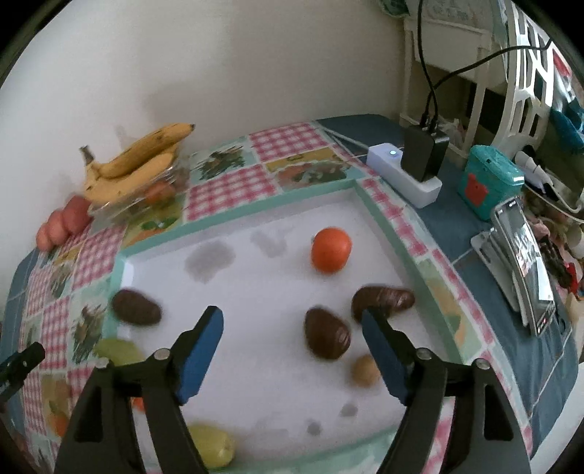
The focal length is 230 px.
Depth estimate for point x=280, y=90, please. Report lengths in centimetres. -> 35.7cm.
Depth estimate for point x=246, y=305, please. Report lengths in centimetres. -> 19.2cm.
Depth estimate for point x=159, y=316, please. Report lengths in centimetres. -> 18.4cm.
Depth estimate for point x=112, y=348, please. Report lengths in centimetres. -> 12.8cm.
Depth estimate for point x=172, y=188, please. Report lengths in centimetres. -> 29.4cm.
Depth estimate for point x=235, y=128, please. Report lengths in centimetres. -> 38.8cm.
